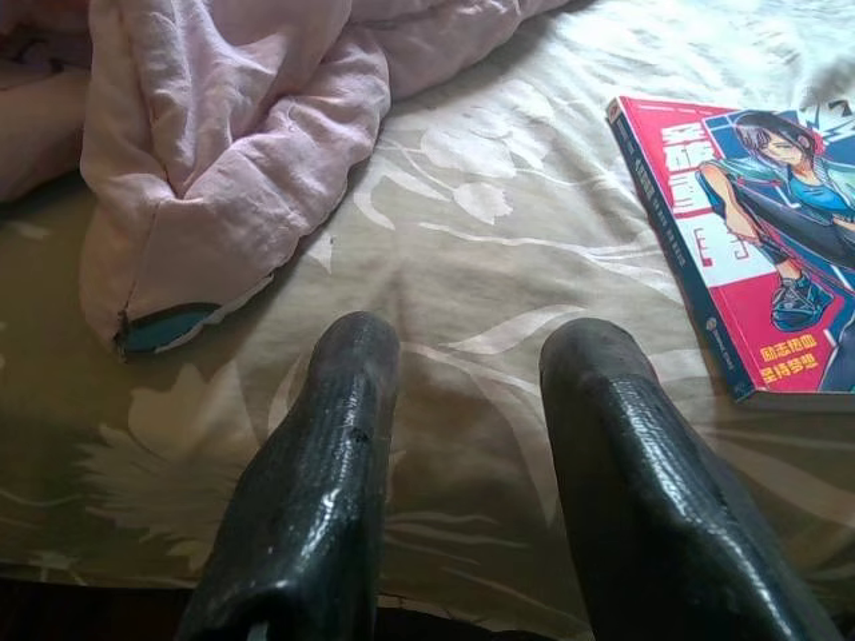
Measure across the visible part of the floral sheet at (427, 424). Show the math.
Physical size: about 28.8 cm
Edge pixels: (427, 92), (427, 609)
Size in pixels = 609 - 92 = 517 px
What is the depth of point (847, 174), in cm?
28.9
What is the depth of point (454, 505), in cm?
22.0
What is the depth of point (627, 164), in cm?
29.2
